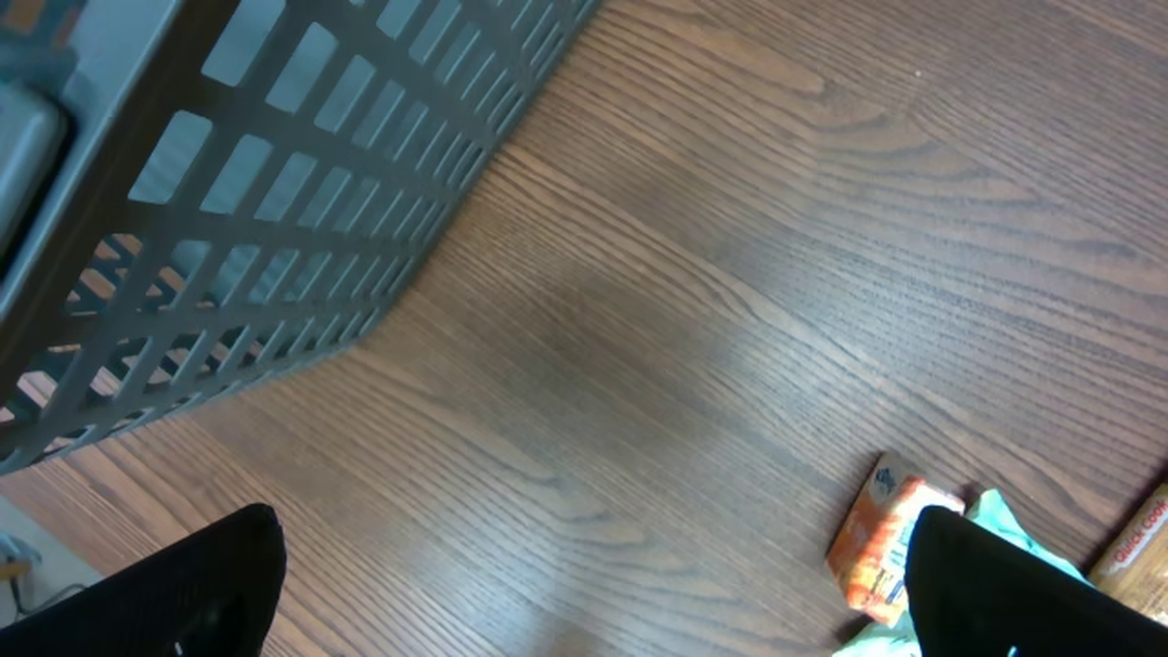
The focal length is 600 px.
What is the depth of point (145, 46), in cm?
12.1
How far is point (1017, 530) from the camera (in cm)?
31.0
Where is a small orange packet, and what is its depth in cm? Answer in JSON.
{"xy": [869, 548], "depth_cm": 29.7}
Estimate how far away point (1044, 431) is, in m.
0.325
